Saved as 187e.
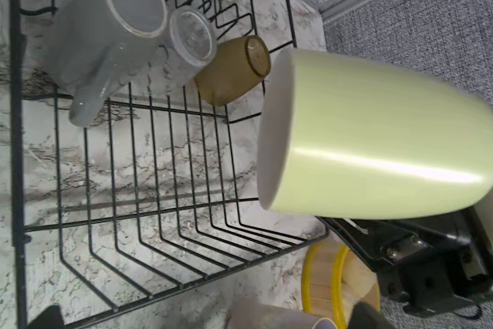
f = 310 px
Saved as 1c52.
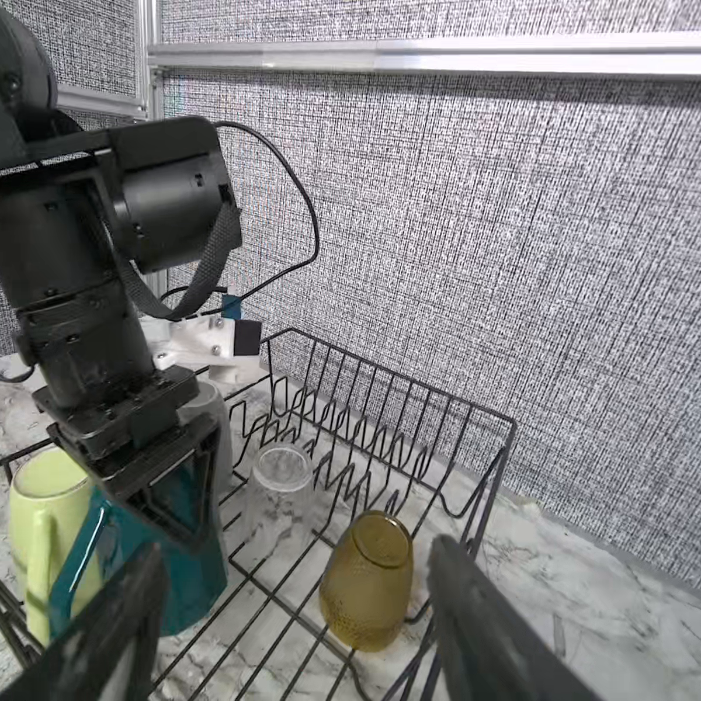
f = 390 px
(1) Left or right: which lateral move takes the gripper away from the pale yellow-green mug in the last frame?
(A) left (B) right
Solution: (B)
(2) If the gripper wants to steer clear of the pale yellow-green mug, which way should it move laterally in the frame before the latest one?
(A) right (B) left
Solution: (B)
